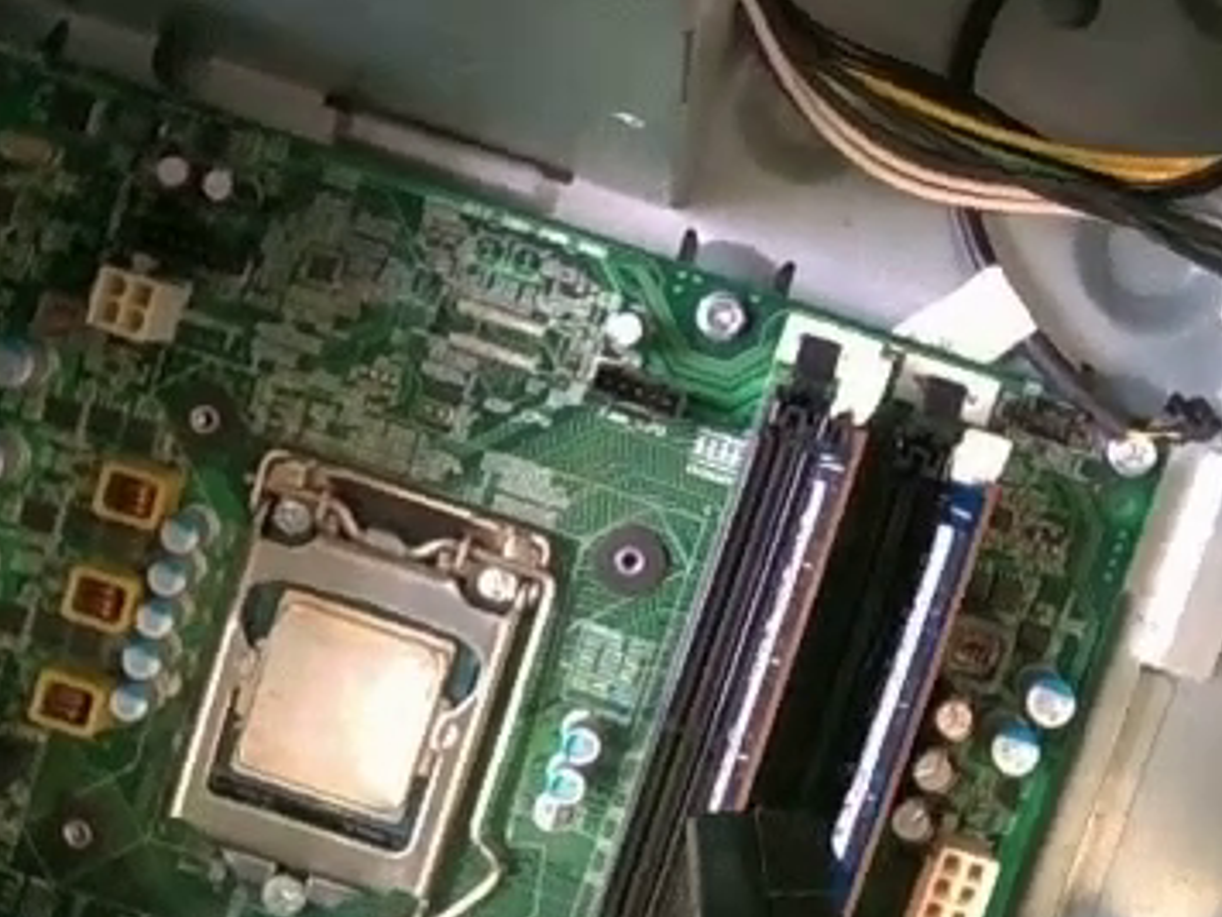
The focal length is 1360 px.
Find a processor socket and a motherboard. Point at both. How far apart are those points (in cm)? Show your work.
Processor socket: at (389, 606), depth ~ 22.4 cm
Motherboard: at (296, 551), depth ~ 22.3 cm
Difference across the image ~ 1.8 cm
Depth difference = 22.4 - 22.3 = 0.1 cm
Total distance = sqrt(difference across the image**2 + depth difference**2) = sqrt(1.8**2 + 0.1**2) = 1.8 cm
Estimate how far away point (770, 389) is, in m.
0.222
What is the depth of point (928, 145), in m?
0.219
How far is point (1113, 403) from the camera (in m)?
0.235
